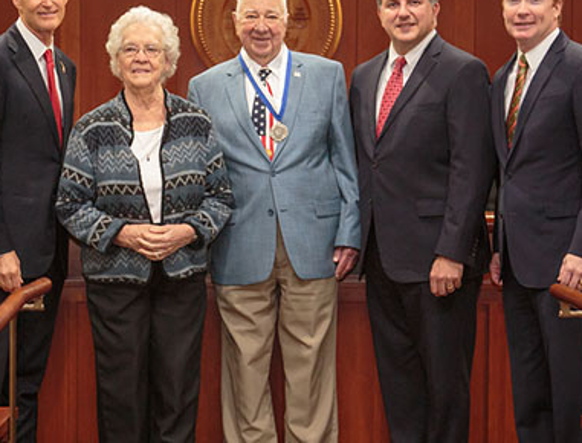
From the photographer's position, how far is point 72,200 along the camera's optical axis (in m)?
3.25

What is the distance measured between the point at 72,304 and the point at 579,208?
175 cm

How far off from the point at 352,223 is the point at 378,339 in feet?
1.36

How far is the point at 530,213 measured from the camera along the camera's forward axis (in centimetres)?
319

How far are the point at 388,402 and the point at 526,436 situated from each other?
50 centimetres

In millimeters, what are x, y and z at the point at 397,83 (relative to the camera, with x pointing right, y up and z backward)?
(349, 453, -3479)

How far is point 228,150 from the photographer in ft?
11.4

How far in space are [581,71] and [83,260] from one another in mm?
1625

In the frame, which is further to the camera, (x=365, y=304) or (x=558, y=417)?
(x=365, y=304)

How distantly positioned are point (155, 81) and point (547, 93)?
1.20m

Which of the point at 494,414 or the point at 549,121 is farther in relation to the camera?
the point at 494,414

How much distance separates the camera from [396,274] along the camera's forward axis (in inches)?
134

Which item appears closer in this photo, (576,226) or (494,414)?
(576,226)

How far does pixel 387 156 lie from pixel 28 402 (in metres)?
1.44

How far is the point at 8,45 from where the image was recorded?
3370mm

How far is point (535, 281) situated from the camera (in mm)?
3180

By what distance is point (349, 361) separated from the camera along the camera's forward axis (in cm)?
379

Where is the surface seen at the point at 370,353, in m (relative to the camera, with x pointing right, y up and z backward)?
(0.28, -0.47, -3.79)

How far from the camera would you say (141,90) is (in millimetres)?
3312

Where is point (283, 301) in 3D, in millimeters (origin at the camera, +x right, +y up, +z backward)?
(-26, -268, -3514)

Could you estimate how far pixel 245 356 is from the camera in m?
3.49
